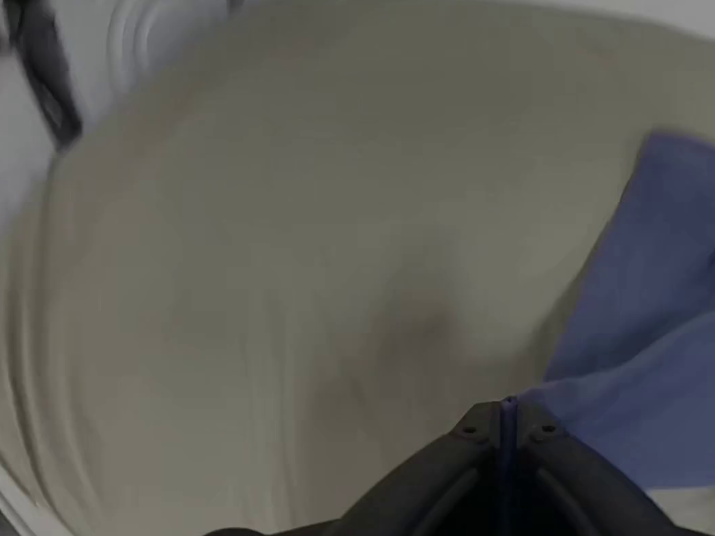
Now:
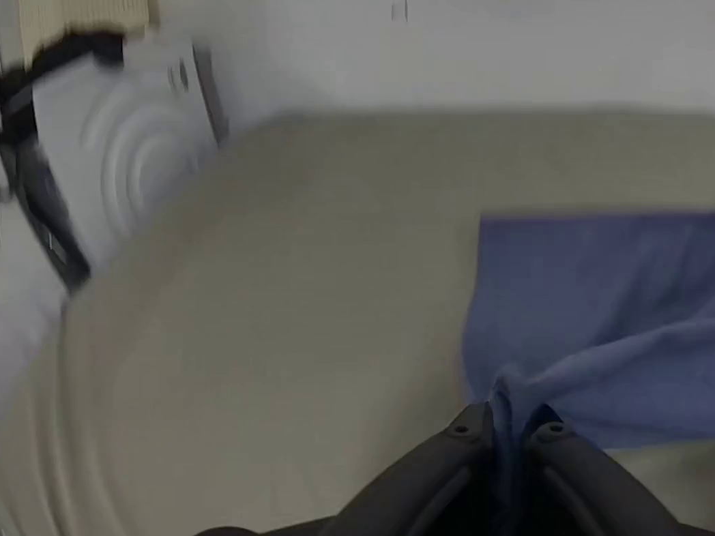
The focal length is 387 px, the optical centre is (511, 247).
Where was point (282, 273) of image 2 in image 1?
[299, 108]
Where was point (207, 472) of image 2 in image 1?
[189, 297]
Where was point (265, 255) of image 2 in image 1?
[281, 93]
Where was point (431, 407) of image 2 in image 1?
[453, 236]
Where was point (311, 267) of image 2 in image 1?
[330, 104]
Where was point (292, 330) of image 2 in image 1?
[305, 157]
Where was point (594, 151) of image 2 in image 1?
[626, 51]
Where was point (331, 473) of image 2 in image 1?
[334, 295]
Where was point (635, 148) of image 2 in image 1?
[666, 57]
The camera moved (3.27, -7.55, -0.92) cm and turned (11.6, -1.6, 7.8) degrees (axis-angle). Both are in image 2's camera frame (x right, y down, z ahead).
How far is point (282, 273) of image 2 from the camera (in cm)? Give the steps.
Match in image 1: (299, 108)
Lens distortion: too large to triangulate
Depth ≈ 41.3 cm
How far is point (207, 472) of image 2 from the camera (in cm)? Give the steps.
Match in image 1: (189, 297)
Lens distortion: too large to triangulate
Depth ≈ 21.8 cm
